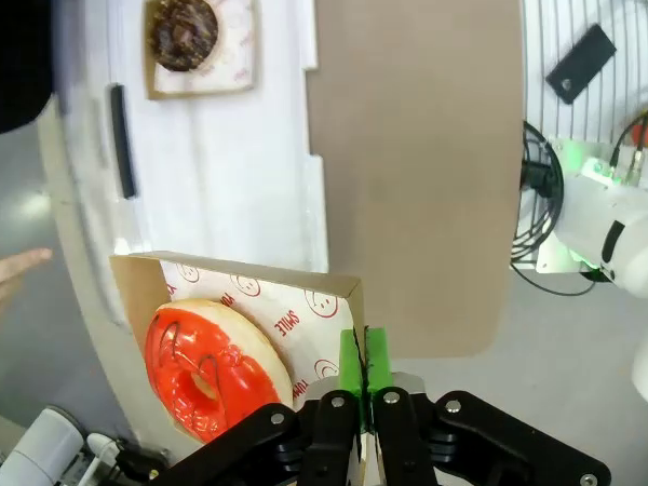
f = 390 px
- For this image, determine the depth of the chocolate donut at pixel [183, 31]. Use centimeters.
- 38.6 centimeters
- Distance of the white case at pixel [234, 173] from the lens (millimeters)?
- 471 millimeters
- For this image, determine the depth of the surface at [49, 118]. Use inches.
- 55.7 inches
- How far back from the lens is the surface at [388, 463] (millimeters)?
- 76 millimeters
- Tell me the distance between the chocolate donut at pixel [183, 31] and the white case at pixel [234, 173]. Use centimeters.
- 18.6 centimeters
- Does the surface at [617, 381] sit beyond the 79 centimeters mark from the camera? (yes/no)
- Yes
